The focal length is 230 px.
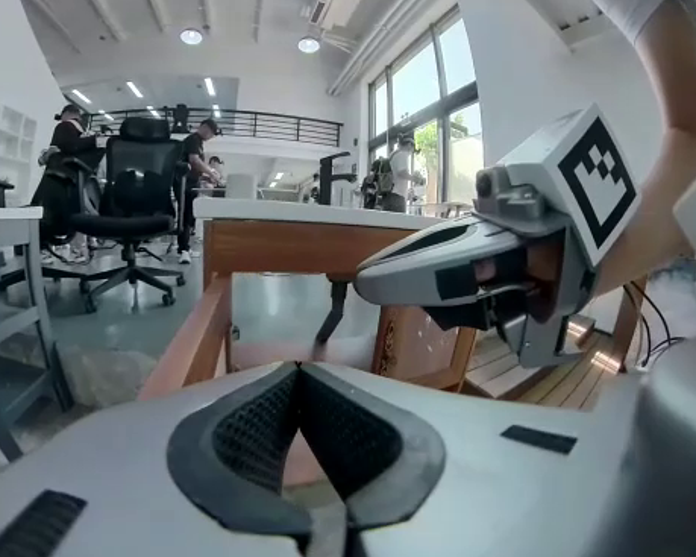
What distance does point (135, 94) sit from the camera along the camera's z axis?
4078mm

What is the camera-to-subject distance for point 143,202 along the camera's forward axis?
3.374ft

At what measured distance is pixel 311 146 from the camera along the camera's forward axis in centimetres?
611.2

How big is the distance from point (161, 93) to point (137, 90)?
85.8cm

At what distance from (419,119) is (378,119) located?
1.77m

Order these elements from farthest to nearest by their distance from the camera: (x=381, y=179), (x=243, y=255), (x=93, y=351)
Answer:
(x=381, y=179), (x=93, y=351), (x=243, y=255)

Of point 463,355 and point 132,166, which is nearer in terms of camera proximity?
point 463,355

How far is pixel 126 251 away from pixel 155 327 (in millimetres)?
517

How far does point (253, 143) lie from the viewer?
211.02 inches

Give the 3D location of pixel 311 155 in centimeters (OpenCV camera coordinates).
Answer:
(-98.0, -366.4, 619.6)

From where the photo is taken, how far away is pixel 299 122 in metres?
5.90

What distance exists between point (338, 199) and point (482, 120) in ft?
14.95

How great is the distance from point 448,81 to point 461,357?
4.90m

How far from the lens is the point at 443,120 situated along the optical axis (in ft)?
11.71

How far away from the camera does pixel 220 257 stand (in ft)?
0.94

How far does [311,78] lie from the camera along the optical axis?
5556mm

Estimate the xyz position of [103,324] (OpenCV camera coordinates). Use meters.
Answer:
(-1.019, 0.234, 0.641)

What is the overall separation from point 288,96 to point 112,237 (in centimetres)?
719.8

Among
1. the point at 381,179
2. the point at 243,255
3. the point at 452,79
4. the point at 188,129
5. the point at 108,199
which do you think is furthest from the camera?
the point at 188,129

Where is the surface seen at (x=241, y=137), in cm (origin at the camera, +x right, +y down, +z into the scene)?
(-281.1, -392.1, 515.9)

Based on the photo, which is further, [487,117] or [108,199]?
[487,117]

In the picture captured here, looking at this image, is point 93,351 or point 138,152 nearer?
point 93,351

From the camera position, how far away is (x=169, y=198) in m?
1.10
